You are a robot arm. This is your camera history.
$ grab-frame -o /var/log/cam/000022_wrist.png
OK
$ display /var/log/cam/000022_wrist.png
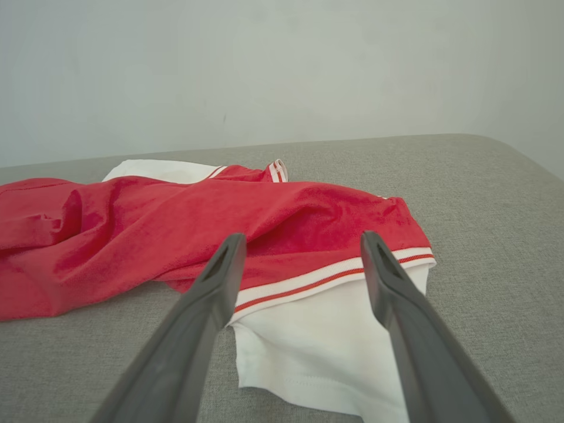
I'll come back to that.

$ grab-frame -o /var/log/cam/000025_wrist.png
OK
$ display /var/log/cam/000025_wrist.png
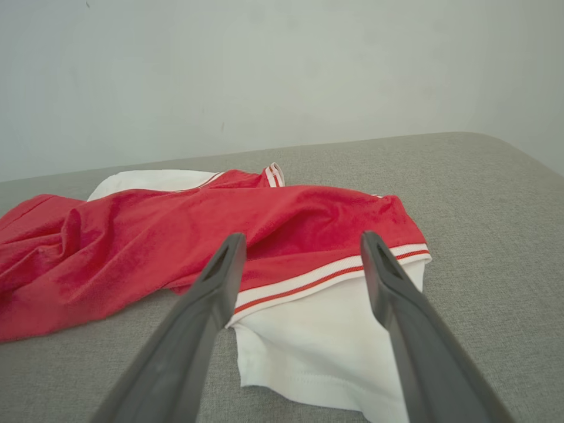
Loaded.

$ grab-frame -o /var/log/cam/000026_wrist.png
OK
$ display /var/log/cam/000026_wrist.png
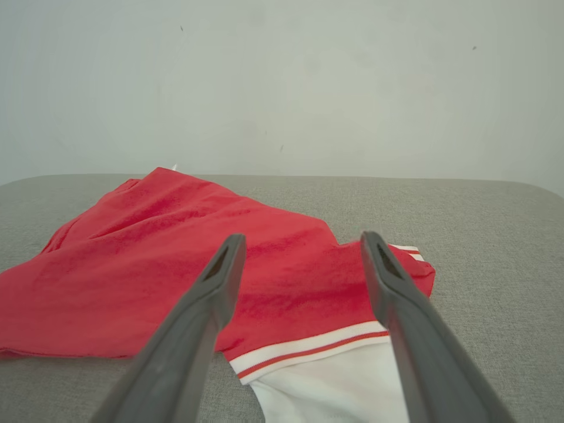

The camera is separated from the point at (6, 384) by 22.0 cm.
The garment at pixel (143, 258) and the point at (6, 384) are 13.5 cm apart.
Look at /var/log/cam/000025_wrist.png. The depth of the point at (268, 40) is 57.8 cm.
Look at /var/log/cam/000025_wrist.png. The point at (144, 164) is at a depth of 50.0 cm.
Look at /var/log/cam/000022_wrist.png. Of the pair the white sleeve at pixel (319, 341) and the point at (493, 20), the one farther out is the point at (493, 20).
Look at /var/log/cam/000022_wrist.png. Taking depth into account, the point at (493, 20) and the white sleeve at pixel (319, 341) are 68.4 cm apart.
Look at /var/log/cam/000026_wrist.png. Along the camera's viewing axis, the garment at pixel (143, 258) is 28.0 cm out.
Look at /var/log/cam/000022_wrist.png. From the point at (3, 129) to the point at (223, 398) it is 84.3 cm.
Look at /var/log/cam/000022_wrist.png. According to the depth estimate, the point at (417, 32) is 54.6 cm from the camera.
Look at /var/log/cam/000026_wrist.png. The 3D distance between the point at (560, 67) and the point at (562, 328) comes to 58.0 cm.
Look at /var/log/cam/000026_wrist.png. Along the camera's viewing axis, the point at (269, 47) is 60.8 cm out.
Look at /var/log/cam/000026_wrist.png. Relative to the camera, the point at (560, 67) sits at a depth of 50.7 cm.
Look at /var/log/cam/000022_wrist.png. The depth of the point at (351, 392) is 16.0 cm.
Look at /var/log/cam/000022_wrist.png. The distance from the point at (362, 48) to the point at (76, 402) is 65.4 cm.
